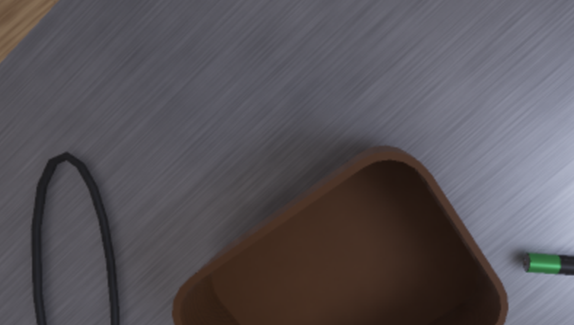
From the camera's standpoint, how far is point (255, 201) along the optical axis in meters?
0.243

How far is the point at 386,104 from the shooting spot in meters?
0.227

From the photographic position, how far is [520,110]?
0.216m

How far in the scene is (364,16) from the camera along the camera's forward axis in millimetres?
226

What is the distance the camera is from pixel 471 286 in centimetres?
22.4

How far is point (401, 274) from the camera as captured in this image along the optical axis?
23.0 cm

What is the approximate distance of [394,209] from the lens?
22.8cm
